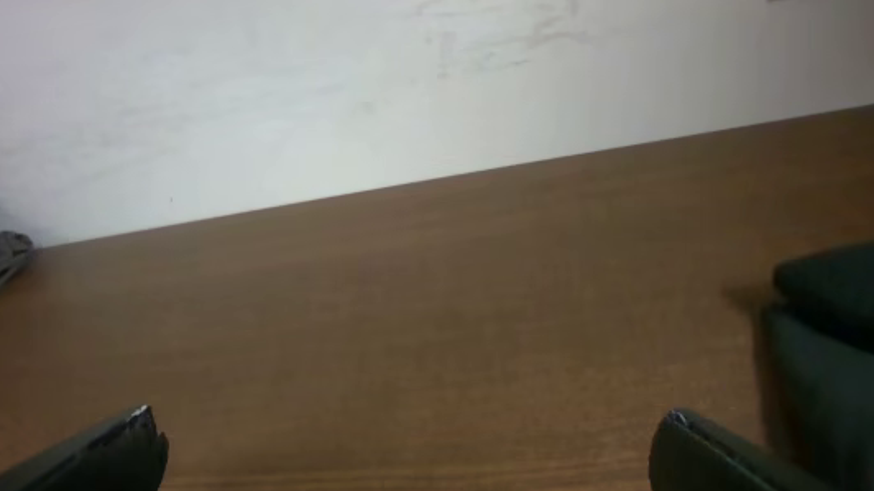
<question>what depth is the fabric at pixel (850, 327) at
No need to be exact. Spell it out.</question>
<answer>Twenty-eight centimetres</answer>
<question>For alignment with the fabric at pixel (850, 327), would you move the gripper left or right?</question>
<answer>Right</answer>
